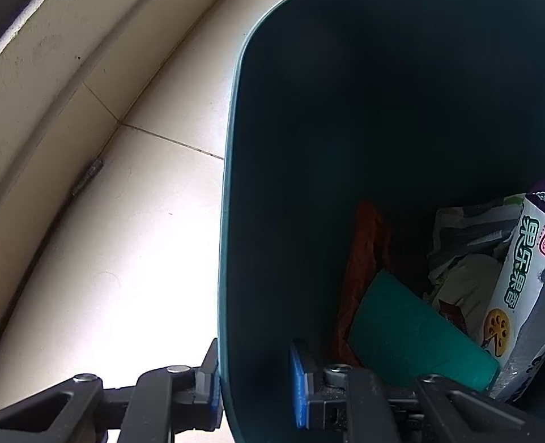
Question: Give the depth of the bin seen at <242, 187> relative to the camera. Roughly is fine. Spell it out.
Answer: thirteen centimetres

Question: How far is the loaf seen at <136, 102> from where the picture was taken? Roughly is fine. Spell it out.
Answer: not in this picture

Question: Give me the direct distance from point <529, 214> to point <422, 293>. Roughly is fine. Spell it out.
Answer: twelve centimetres

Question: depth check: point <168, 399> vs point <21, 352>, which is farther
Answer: point <21, 352>

